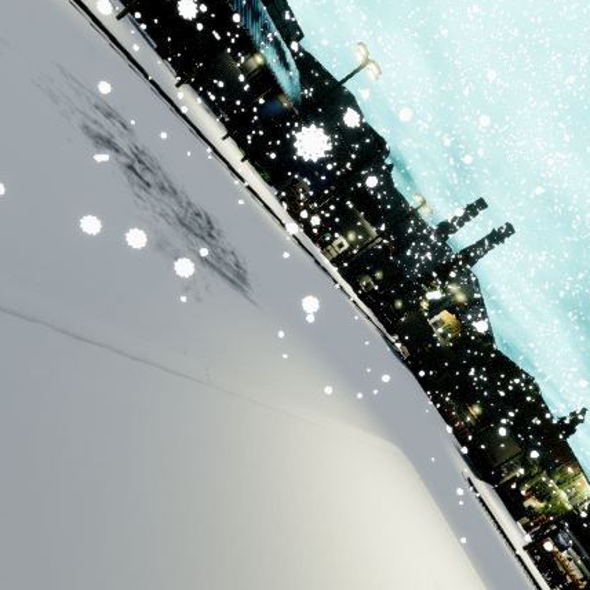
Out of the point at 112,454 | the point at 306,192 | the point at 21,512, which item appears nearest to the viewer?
the point at 21,512

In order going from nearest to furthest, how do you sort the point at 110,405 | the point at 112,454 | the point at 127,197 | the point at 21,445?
1. the point at 21,445
2. the point at 112,454
3. the point at 110,405
4. the point at 127,197

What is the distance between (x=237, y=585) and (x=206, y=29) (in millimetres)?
39886

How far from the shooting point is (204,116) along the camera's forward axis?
89.4 ft

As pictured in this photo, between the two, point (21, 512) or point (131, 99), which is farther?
point (131, 99)

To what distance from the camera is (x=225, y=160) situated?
71.3 ft

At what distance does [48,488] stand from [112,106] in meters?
10.5

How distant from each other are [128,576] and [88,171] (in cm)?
627

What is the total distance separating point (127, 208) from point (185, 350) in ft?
10.2

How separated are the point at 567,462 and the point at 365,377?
37314 millimetres

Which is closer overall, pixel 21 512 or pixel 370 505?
pixel 21 512

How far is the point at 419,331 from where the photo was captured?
40.1 m

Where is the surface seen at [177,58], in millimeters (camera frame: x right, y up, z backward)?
(-6982, 14195, -26312)

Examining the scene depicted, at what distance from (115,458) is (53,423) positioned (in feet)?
1.88

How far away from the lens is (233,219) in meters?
15.4

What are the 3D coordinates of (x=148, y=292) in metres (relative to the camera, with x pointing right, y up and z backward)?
(-2.11, 0.04, -6.51)

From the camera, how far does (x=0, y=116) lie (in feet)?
19.8

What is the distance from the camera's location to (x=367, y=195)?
1834 inches

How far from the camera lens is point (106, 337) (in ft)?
14.6

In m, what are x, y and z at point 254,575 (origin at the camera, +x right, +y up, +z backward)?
(-0.36, -2.57, -4.16)

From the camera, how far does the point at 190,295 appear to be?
7826 mm

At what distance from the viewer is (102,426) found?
3.72 m
